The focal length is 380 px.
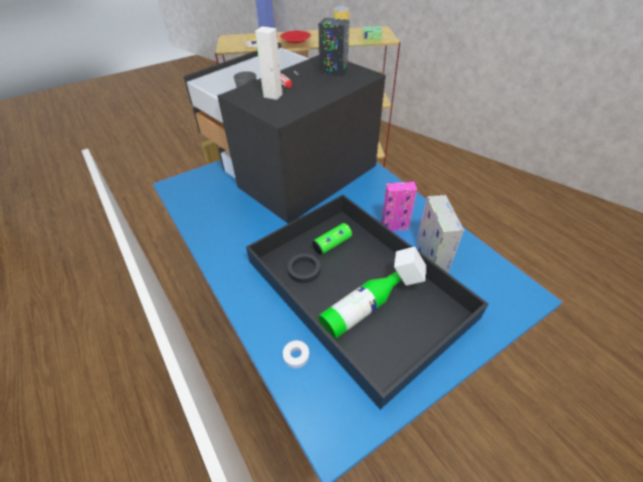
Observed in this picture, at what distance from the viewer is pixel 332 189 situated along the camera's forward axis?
1.435 metres

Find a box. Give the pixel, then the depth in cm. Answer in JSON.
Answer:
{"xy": [398, 205], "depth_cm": 123.4}

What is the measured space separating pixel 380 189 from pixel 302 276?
53.4cm

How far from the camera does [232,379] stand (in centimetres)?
187.3

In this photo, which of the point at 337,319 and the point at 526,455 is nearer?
the point at 337,319

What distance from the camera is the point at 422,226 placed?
1198 mm

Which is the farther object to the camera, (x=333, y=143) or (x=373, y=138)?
(x=373, y=138)

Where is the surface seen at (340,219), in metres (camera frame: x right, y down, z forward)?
(0.067, -0.078, 1.360)

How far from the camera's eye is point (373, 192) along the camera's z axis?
146.8cm

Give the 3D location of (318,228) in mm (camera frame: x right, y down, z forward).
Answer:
(-9, -44, 1330)

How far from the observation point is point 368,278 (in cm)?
117.4

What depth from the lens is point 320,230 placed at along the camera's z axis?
132.3 centimetres

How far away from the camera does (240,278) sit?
1.185 meters

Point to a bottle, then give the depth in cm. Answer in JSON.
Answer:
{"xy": [357, 305], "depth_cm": 102.0}

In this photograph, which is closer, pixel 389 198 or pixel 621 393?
pixel 389 198

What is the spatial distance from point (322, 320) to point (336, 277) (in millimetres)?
194

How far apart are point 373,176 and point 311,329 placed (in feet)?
2.466

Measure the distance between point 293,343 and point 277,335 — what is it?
0.203ft

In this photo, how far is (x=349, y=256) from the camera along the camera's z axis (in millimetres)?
1238
